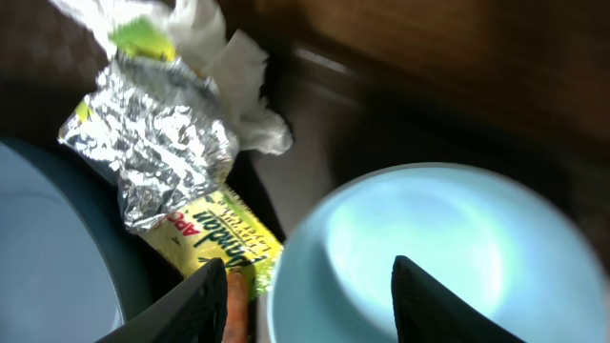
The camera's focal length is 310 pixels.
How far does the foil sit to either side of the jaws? left 6.4 centimetres
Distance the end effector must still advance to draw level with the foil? approx. 5.1 centimetres
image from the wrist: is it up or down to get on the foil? up
